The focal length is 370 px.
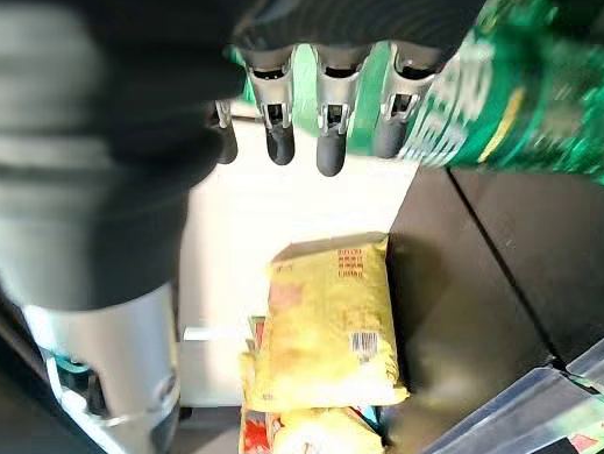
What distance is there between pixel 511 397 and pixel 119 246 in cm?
32.6

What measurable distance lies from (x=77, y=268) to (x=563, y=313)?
0.29m

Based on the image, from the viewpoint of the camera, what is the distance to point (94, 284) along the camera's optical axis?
61 millimetres

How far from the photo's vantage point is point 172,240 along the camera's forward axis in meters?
0.07

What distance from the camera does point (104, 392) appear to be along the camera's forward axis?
7.4 centimetres

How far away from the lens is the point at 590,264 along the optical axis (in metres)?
0.23

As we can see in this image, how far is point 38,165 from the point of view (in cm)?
5.0

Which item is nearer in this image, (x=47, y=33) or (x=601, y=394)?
(x=47, y=33)

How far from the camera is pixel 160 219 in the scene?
63 millimetres

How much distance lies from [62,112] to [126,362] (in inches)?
1.99

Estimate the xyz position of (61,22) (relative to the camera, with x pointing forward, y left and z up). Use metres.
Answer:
(0.042, 0.028, 0.023)

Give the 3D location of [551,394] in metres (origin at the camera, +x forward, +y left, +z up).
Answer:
(0.259, -0.170, -0.115)

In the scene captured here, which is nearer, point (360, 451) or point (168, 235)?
point (168, 235)

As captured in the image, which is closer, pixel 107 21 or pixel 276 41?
pixel 107 21

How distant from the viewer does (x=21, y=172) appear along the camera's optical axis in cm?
5.0

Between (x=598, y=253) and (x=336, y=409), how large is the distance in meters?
0.48

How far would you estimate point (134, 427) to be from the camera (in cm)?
8.4

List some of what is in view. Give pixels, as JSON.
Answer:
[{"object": "green bottle", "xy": [548, 101]}]
